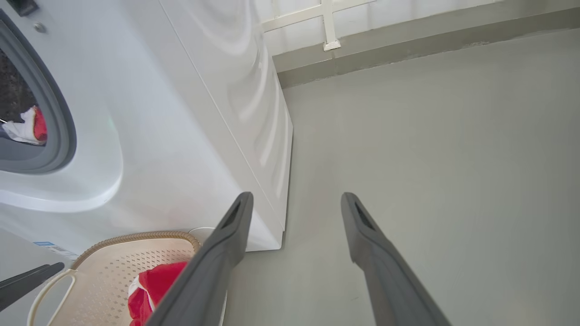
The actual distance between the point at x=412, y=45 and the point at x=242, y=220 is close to 928 mm.
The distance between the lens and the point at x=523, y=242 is 324 mm.
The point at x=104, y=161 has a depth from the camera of 291 mm.
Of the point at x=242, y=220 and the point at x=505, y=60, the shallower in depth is the point at x=242, y=220.
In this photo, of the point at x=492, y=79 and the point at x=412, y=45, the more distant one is the point at x=412, y=45.
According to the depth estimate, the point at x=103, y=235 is 417 mm from the camera.
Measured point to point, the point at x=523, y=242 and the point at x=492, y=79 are 487 mm apart.
